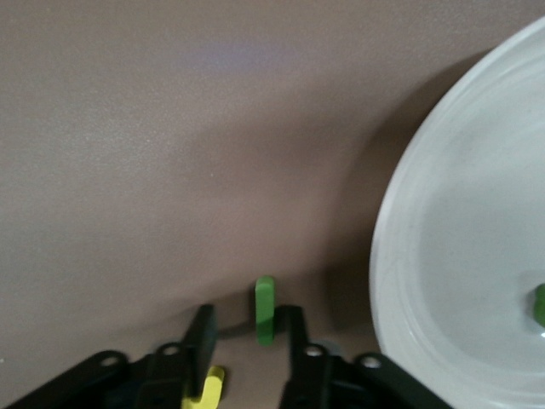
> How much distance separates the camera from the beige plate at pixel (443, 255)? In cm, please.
Estimated at 15 cm.
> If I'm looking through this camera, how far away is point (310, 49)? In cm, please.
Depth: 14 cm.
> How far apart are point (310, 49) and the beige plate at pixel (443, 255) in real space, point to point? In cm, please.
Approximately 11 cm.
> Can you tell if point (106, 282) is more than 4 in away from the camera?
yes
